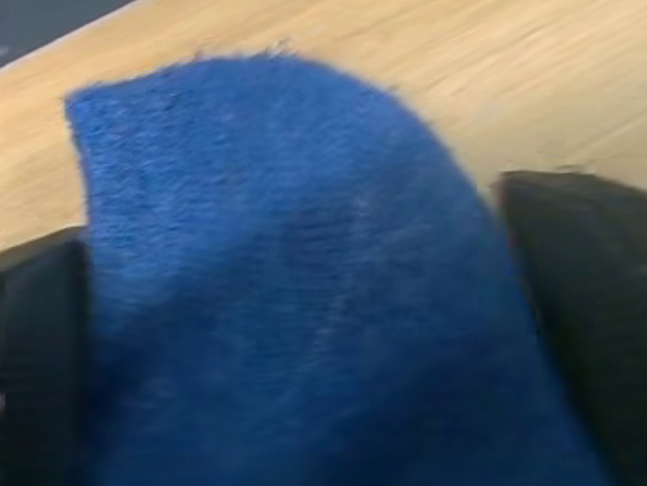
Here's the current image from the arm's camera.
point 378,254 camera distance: 9.6 cm
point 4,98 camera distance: 13.2 cm
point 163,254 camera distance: 9.5 cm
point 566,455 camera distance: 8.9 cm
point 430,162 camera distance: 10.3 cm
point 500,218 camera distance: 10.1 cm
